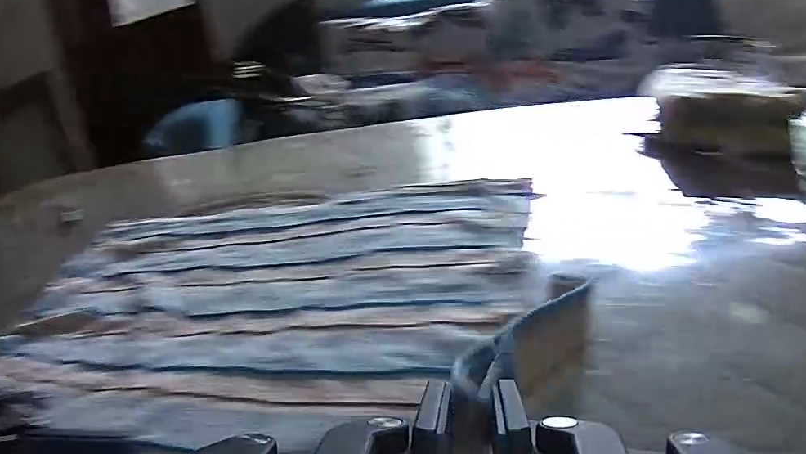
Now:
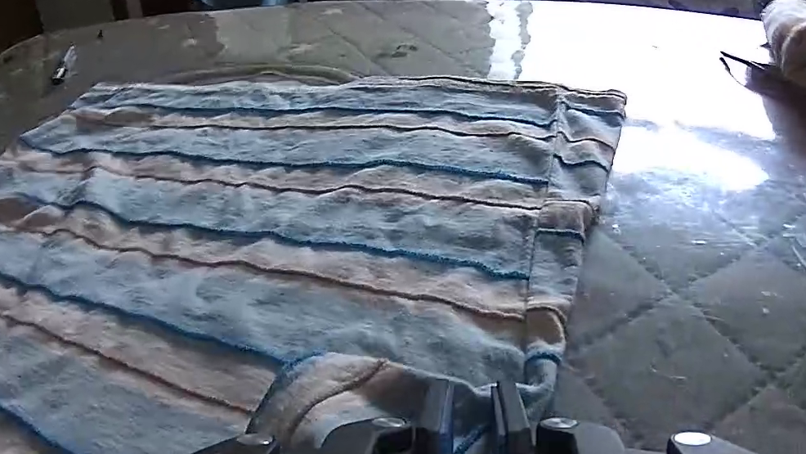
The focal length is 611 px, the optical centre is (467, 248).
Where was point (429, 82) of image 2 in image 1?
[393, 191]
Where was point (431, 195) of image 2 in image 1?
[417, 266]
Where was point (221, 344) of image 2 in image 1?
[303, 372]
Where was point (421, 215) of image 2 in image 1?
[412, 279]
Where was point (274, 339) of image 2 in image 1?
[334, 363]
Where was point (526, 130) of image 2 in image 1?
[472, 214]
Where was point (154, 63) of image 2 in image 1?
[157, 201]
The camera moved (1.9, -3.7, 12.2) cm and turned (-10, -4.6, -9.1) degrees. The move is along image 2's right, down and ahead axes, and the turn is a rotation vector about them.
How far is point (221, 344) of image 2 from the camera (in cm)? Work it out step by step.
In image 1: (303, 372)
Lens distortion: too large to triangulate
Estimated depth ≈ 20.9 cm
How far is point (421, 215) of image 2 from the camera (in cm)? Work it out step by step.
In image 1: (412, 279)
Lens distortion: small
Without the rotation = (412, 279) rotated by (10, 4.6, 9.1) degrees = (465, 167)
Disparity in y = 167 - 215 = -48 px
Pixels from centre = 167 - 248 = -81 px
Depth = (focal length * move down - pixels from centre * move ahead) / disparity = (611 * (-3.7) - (-81) * 12.2) / (-48) = (-2260.7 - (-988.2)) / (-48) = -1272.5 / (-48) = 26.5 cm
